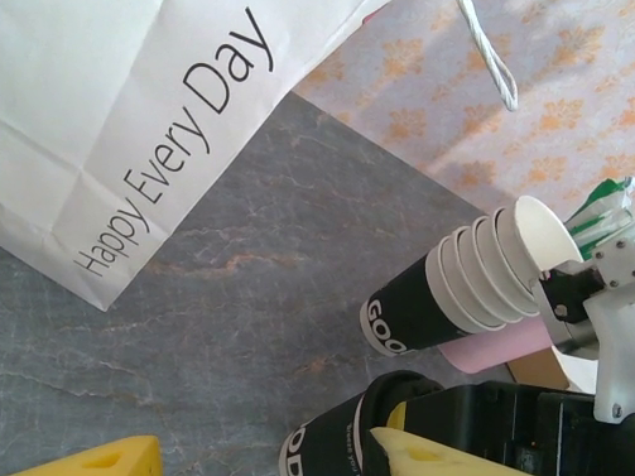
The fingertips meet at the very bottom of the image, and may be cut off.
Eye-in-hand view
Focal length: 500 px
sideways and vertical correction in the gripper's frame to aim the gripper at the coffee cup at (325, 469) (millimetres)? 39 millimeters to the right; 177 millimeters down
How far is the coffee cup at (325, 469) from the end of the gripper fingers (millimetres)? 241 millimeters
